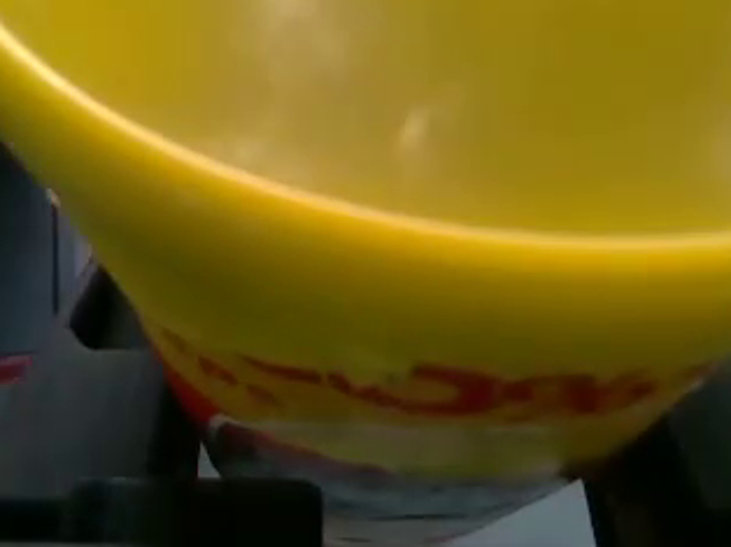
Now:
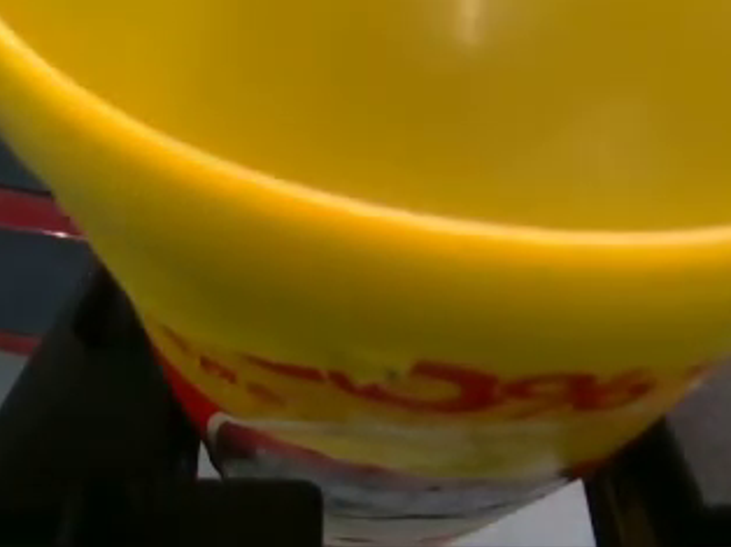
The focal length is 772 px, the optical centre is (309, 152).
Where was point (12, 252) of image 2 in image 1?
out of view
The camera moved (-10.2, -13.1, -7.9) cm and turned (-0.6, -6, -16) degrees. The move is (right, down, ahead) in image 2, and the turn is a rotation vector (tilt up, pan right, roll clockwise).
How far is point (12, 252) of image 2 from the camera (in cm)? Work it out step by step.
In image 1: out of view, so can't triangulate
Depth ~ 105.7 cm
